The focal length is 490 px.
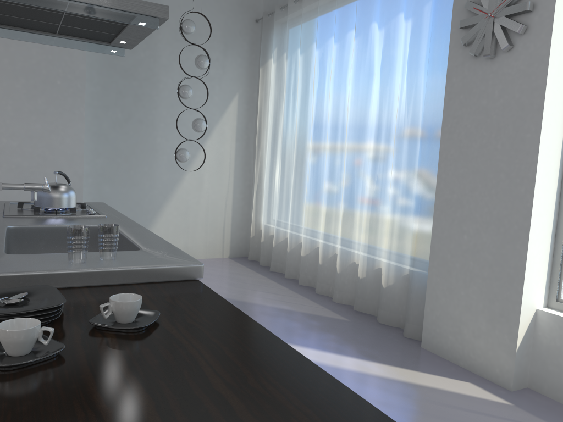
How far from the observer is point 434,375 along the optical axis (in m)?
3.11

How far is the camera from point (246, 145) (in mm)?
6375

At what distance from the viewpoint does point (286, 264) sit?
542cm

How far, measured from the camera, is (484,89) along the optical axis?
10.2 ft

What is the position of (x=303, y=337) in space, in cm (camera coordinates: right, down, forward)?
(16, 94, 363)

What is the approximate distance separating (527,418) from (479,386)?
0.39 metres

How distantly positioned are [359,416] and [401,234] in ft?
10.4

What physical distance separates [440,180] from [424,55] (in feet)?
3.36

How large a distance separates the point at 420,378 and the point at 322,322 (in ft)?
3.64

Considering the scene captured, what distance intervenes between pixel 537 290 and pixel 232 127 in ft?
14.0

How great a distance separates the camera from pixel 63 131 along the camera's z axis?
14.9 feet

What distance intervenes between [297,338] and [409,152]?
1.67 metres

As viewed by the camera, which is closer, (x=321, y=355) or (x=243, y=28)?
(x=321, y=355)

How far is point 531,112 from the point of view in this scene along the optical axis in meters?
2.84

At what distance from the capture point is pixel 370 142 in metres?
4.25

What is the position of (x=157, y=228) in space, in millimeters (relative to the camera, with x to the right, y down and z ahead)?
(-1509, 218, 5936)

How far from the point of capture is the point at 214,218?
20.6 ft

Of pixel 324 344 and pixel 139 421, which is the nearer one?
pixel 139 421

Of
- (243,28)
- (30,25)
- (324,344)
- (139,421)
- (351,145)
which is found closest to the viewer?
(139,421)

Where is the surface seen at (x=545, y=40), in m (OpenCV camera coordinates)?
(1.50, -0.97, 2.77)

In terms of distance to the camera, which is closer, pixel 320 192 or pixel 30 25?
pixel 30 25

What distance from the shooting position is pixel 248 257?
6.26 meters

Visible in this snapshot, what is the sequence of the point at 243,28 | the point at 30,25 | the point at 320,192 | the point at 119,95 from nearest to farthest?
the point at 30,25, the point at 320,192, the point at 119,95, the point at 243,28
